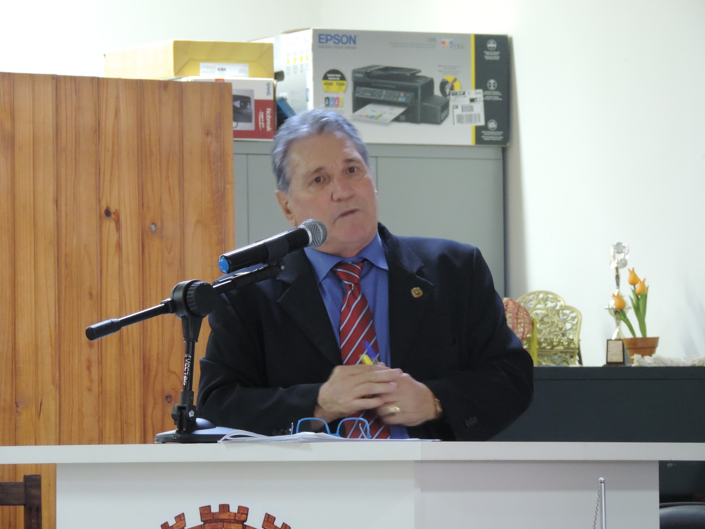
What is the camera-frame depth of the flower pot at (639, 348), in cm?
1230.0
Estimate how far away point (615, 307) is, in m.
12.275
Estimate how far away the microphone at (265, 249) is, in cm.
895.0
